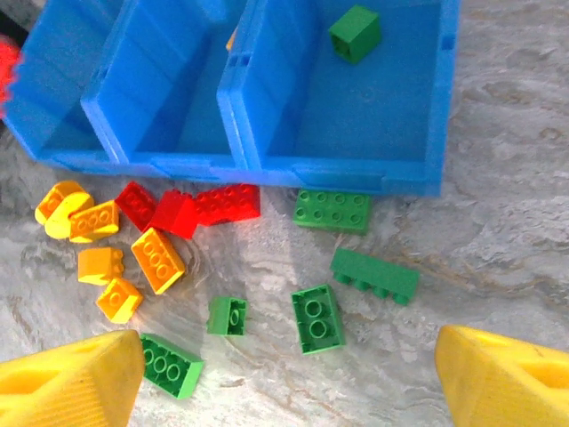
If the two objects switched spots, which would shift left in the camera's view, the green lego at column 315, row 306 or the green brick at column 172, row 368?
The green lego

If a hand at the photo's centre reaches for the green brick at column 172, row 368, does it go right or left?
Left

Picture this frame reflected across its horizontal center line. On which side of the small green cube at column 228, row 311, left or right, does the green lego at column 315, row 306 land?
Right

